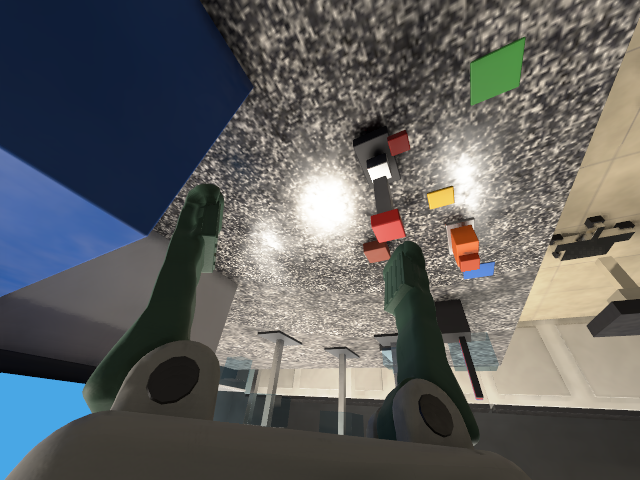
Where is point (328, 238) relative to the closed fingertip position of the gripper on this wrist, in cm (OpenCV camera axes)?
(2.8, -0.1, 48.6)

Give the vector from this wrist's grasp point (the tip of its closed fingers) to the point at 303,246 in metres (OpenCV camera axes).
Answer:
(-0.043, 0.022, 0.523)

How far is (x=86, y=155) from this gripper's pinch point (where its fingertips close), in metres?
0.148

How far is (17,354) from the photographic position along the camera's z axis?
0.366 meters

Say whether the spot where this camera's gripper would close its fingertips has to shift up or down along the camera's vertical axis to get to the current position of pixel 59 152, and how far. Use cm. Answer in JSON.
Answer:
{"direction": "up", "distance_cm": 4.7}

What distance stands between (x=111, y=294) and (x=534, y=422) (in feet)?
16.297

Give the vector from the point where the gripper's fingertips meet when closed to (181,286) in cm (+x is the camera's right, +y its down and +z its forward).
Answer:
(-3.7, 1.7, -6.7)

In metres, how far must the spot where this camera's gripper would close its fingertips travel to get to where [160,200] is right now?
0.128

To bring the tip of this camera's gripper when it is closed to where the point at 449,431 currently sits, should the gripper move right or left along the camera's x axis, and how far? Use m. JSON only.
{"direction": "right", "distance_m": 0.037}

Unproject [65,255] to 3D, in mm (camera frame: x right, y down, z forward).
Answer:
(-213, 13, 190)

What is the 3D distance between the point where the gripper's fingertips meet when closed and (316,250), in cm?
53.5

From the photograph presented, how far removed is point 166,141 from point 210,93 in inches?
4.08

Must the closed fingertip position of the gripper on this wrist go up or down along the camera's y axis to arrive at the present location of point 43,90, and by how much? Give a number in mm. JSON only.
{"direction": "up", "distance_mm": 82}

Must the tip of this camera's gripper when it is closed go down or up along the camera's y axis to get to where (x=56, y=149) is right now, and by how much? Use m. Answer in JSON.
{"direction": "up", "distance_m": 0.048}

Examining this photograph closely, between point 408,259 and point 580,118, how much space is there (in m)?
0.463

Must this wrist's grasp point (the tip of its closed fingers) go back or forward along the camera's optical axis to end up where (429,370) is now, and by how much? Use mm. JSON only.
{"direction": "back", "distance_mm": 63}

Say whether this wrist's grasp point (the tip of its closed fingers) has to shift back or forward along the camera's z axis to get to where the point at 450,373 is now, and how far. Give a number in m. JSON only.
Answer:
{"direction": "back", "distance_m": 0.062}

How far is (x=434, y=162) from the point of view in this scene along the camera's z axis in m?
0.424

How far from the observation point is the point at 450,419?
0.193ft

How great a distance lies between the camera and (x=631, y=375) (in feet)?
7.916
